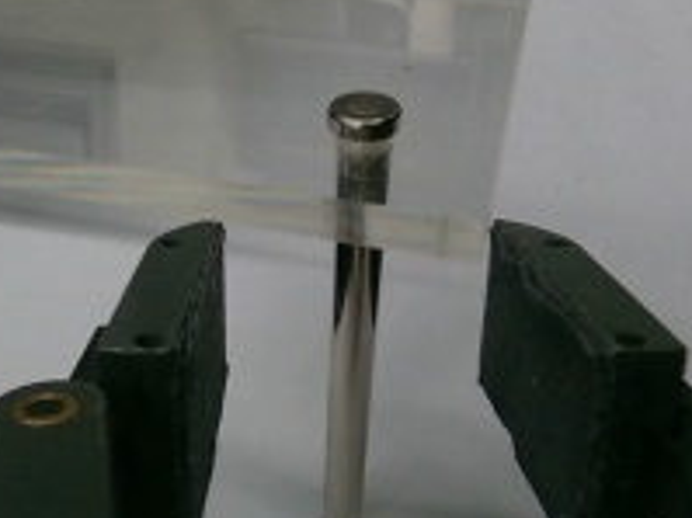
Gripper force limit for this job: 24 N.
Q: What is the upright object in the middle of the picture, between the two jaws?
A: A shiny metal rod with a rounded cap
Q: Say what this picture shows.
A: A gripper's two dark jaws are open on either side of an upright metal rod with a cap, with a clear sheet at the top of the view.
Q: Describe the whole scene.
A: Two dark gripper jaws reach in from the lower left and lower right, with a shiny capped metal rod standing between them. A clear, see-through panel crosses the upper part of the view. The background is a plain pale grey surface.
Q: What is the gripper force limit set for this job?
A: 24 N
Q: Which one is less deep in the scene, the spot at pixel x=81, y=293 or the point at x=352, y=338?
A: the point at x=352, y=338
